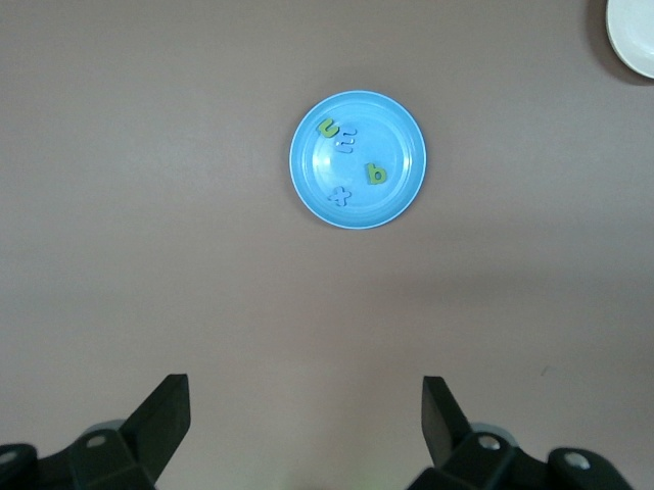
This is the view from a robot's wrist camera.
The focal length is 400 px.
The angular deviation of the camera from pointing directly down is 9 degrees.
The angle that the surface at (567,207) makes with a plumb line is 90 degrees.
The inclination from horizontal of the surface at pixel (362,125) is 4 degrees.
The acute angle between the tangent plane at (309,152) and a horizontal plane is 20 degrees.
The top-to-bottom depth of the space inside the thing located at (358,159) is 0.8 inches.
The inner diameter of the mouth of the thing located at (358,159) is 7.4 inches.
